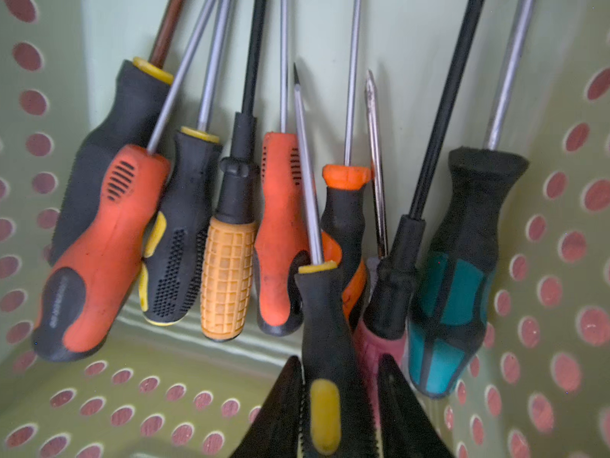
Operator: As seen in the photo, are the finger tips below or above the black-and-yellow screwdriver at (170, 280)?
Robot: Below.
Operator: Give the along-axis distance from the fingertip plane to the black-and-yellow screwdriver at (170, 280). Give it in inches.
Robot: 1.2 inches.
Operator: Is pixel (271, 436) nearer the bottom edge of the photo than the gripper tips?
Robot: Yes.
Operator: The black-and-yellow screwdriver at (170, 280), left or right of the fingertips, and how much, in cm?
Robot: 7.4 centimetres left.
